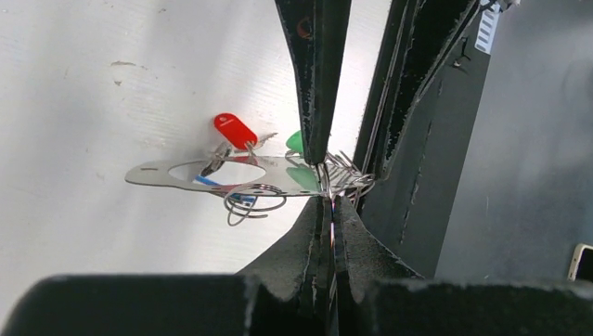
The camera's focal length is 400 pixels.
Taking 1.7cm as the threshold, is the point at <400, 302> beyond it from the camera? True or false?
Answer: true
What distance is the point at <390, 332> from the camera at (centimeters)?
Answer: Estimated at 3.1cm.
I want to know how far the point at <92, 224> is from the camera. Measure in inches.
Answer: That's 13.8in.
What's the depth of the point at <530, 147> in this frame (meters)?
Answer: The point at <530, 147> sits about 0.537m away.
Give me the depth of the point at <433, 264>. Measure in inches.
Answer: Maybe 19.2in.
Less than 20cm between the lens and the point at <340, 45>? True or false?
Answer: true
